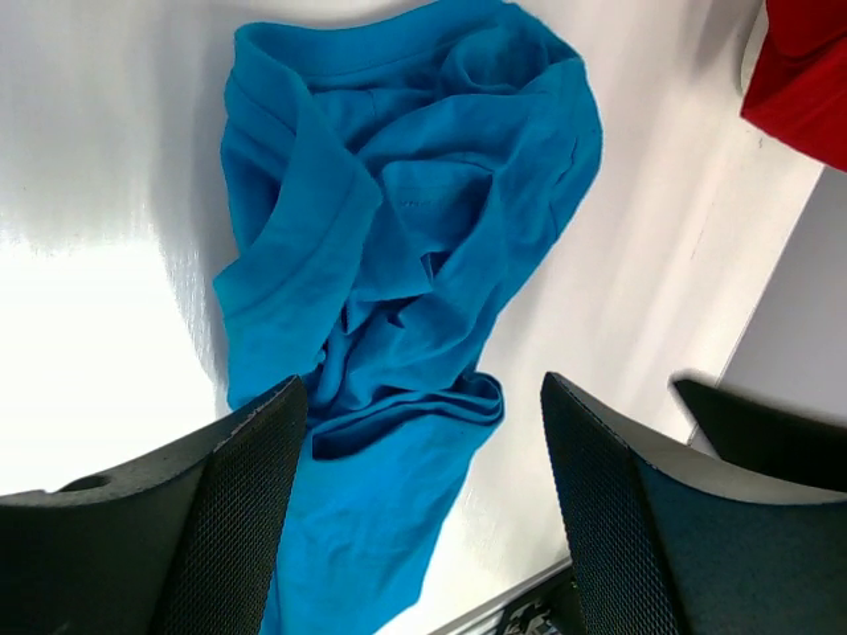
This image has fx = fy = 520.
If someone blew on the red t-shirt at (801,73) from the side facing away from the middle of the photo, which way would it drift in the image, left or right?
left
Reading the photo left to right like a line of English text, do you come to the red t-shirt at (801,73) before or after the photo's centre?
after
